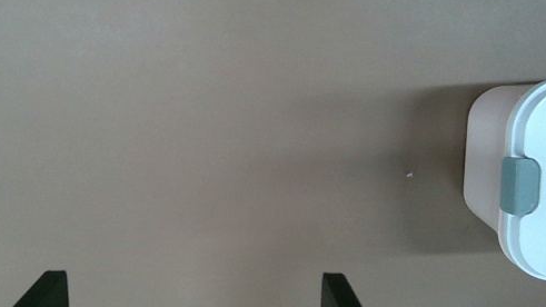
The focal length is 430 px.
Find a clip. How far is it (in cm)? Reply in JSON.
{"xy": [529, 196], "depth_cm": 48.1}
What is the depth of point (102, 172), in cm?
64.9
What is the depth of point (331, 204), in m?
0.653
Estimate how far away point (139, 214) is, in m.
0.661
